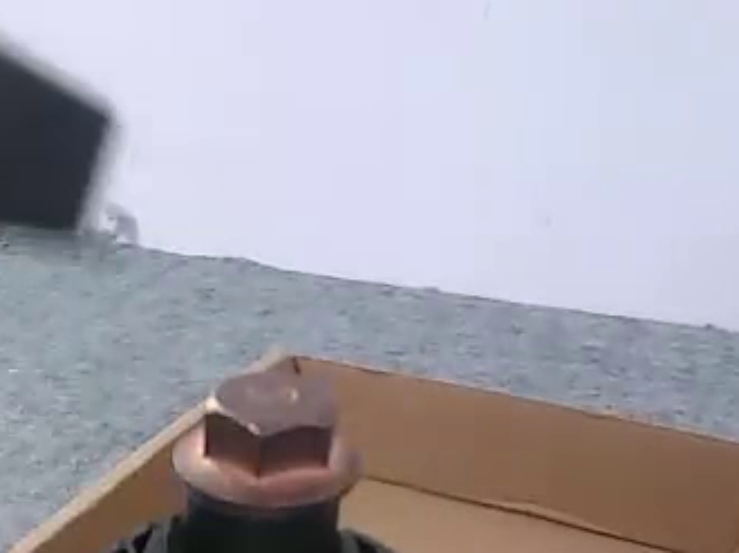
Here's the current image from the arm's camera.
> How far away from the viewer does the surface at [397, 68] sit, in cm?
Around 43.7 centimetres.
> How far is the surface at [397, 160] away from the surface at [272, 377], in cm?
Roughly 34.7 centimetres.
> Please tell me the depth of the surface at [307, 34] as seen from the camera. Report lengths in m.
Estimated at 0.450 metres.
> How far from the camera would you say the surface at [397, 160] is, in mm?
Its depth is about 452 millimetres.
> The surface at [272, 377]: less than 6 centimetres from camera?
no
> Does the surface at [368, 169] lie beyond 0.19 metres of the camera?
yes
